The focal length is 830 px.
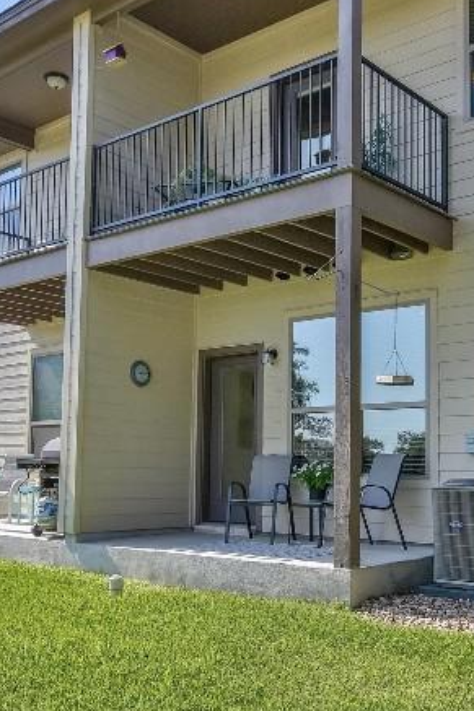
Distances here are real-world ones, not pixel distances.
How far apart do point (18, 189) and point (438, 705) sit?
30.2 feet

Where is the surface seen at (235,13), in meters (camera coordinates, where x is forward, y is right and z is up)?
(8.61, -0.01, 3.44)

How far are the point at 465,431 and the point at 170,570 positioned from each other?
2664 mm

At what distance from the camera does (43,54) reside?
29.6 feet

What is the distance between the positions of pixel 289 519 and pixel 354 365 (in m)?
2.85

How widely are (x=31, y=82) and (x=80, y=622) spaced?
22.9 ft

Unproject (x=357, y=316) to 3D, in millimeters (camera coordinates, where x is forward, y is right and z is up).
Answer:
(5707, 831, 266)

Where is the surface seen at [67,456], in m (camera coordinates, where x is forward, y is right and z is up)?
(7.92, -1.60, -0.96)

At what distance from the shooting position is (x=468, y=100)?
7.14m

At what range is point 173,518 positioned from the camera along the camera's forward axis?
8.78m

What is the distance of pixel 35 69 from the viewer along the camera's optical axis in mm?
9557

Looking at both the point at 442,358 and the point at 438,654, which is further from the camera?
the point at 442,358

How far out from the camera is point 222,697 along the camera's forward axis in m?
3.40

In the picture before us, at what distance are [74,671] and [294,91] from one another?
6.44 m

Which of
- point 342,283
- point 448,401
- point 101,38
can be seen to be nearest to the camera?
point 342,283

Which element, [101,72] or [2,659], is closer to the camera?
[2,659]

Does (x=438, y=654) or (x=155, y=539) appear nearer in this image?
(x=438, y=654)

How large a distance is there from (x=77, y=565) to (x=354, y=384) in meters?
3.29

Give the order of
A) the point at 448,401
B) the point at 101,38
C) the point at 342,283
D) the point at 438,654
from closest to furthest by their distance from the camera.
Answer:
the point at 438,654
the point at 342,283
the point at 448,401
the point at 101,38

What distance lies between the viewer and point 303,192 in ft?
20.4

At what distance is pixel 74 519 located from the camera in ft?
25.2

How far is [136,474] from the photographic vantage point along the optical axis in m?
8.42

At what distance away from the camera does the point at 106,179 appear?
8.39 meters
